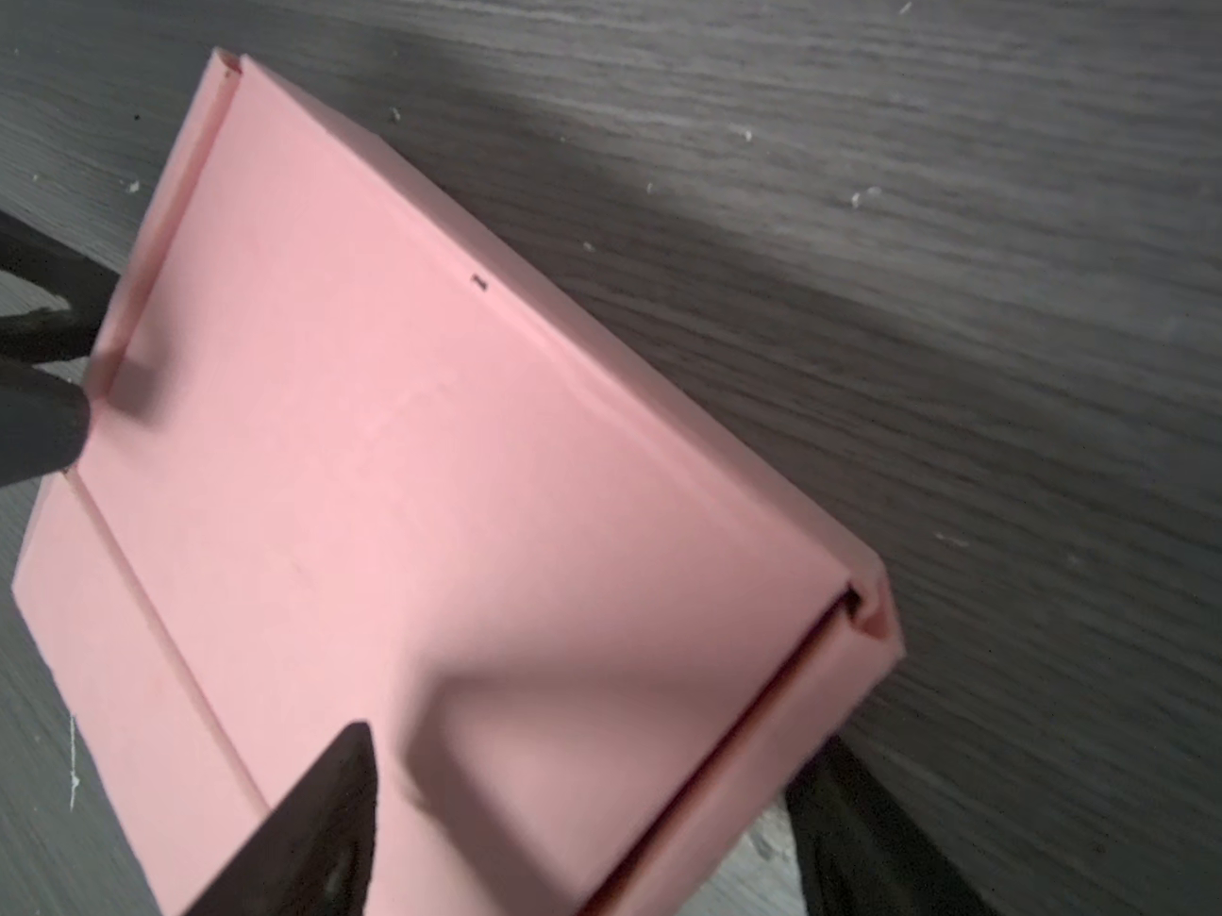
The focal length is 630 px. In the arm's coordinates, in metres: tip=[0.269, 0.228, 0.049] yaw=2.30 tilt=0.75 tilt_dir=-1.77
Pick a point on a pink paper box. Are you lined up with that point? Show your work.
Pink paper box: at (396, 508)
Where the gripper would land if lowered straight down: (578, 752)
Error right in the image ≈ -0.030 m
Error up in the image ≈ 0.034 m
Image right, in the arm's axes = (cos(yaw), sin(yaw)) = (cos(2.30), sin(2.30)) = (-0.666, 0.746)
Image up, in the arm's axes = (-sin(yaw), cos(yaw)) = (-0.746, -0.666)
Move = error right * image right + error up * image up = -0.030 * (-0.666, 0.746) + 0.034 * (-0.746, -0.666) = (-0.005, -0.045) m
New position = tip + move = (0.269, 0.228) + (-0.005, -0.045) = (0.264, 0.183) m
Length of the move = sqrt((-0.005)^2 + (-0.045)^2) = 0.045 m
Lined up (within 0.02 m)? 0.045 >= 0.02, so no
